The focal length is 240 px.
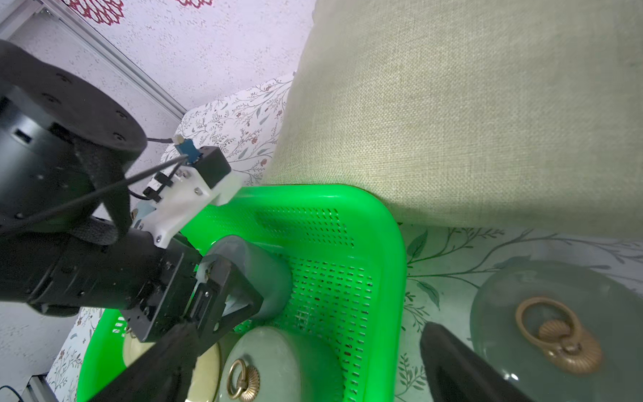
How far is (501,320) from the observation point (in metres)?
0.140

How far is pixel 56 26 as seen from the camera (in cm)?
55.8

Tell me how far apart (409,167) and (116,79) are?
2.842 ft

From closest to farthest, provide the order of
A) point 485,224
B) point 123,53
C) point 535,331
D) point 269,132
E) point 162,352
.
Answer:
1. point 162,352
2. point 535,331
3. point 485,224
4. point 269,132
5. point 123,53

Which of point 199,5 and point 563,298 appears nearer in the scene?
point 563,298

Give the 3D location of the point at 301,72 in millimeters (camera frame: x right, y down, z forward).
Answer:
(-25, -146, 294)

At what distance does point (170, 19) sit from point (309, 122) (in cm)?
55.9

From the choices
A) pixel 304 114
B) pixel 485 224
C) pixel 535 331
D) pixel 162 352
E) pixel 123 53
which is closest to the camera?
pixel 162 352

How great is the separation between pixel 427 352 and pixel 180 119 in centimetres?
95.6

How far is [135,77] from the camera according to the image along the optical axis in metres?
0.690

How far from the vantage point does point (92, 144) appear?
110 mm

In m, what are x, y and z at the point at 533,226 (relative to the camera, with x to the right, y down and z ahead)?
(0.150, 0.017, 0.181)

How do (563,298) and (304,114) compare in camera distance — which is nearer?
(563,298)

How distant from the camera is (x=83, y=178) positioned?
4.60 inches

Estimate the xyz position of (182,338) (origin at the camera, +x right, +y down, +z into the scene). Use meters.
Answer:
(-0.049, 0.045, 0.083)

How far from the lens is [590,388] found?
0.115 metres

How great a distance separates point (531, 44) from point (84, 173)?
0.887ft

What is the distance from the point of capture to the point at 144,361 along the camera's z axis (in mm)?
68

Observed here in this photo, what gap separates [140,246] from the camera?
171 mm

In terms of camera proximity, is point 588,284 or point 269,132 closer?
point 588,284

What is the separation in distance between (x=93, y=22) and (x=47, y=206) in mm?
781

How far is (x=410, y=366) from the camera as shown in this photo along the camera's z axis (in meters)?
0.224

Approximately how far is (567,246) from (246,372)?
277 mm
